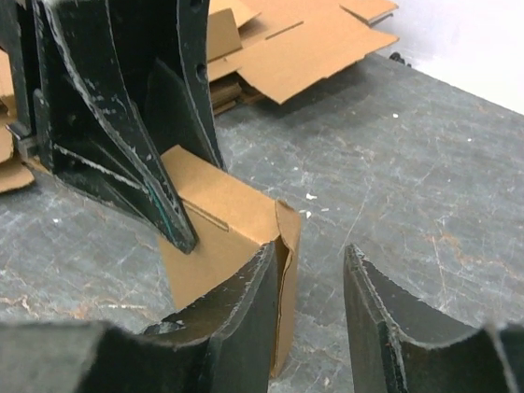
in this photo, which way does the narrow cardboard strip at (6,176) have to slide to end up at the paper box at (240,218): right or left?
Right.
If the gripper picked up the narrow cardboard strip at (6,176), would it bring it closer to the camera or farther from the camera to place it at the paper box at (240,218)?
Closer.
